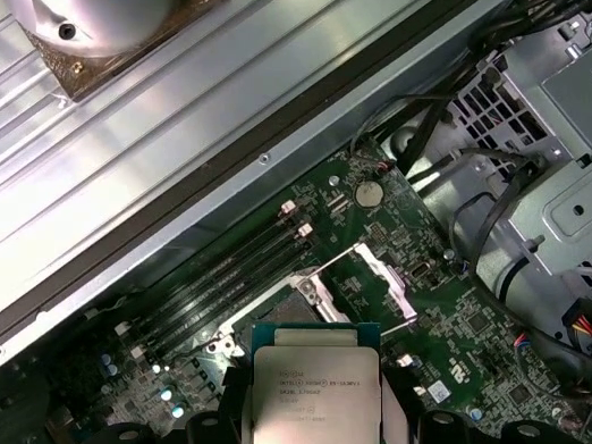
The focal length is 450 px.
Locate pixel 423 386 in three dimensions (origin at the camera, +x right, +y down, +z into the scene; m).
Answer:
(0.093, 0.119, 0.329)

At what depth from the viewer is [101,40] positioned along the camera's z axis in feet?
1.124

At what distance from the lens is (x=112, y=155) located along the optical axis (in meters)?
0.368

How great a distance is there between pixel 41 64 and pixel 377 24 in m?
0.287

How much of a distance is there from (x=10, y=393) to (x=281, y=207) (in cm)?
20.0

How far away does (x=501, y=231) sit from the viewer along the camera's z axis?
0.348 metres

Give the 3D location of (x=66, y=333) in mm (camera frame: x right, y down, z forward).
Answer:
(-146, 71, 284)

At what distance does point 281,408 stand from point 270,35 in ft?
1.023

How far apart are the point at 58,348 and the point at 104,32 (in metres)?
0.235

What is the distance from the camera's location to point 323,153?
1.076 feet

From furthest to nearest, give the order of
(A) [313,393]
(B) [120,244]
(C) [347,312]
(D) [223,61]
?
(D) [223,61]
(C) [347,312]
(B) [120,244]
(A) [313,393]

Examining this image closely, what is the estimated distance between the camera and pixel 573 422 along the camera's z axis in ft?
1.065

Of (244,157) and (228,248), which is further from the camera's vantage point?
(228,248)

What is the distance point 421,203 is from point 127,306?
232 mm

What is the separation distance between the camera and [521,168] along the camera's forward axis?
275mm

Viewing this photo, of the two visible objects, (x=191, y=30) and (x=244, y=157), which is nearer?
(x=244, y=157)

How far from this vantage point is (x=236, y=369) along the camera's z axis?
14.8 centimetres

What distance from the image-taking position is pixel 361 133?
338mm

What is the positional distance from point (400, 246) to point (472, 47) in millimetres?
147

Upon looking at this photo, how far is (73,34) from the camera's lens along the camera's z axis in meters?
0.338

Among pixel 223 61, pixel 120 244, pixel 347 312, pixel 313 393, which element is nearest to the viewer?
pixel 313 393

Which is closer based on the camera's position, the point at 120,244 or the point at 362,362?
the point at 362,362

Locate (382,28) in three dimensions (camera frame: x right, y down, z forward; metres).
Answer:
(0.072, -0.160, 0.366)
